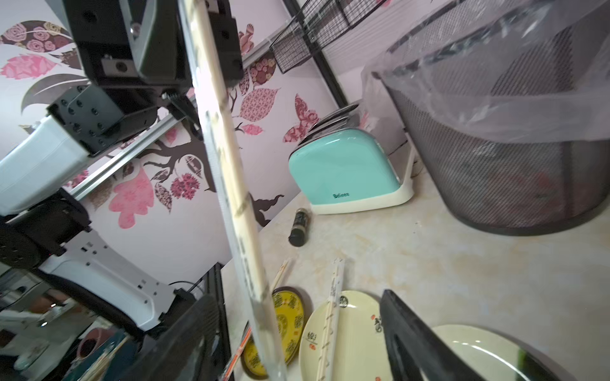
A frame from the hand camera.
Q: what depth is the surface at 464,152 at
Report lengths in inches. Reply in plain English.
A: The depth of the surface at 464,152 is 10.1 in.
Q: The surface at 323,65: how much farther than the surface at 418,256 (inches)? Reply in plain English.
A: Relative to the surface at 418,256, the surface at 323,65 is further back by 17.1 in.
Q: Camera-to-surface at 188,354 range (inches)? Reply in plain English.
A: The surface at 188,354 is at a depth of 2.9 in.
Q: Depth estimate for the surface at 436,319, please. Report lengths in inches. Reply in plain English.
A: From where the picture was taken, the surface at 436,319 is about 11.1 in away.
Q: Does the surface at 139,196 appear deeper in the image than the surface at 249,365?
A: Yes.
Q: What's the spatial distance between the surface at 249,365 and the surface at 464,152 (inches)? Reply in plain English.
A: The surface at 249,365 and the surface at 464,152 are 18.2 in apart.
Q: The surface at 418,256 from the surface at 436,319, distance (inches)? Reply in plain English.
A: In the real scene, the surface at 418,256 and the surface at 436,319 are separated by 3.8 in, point to point.
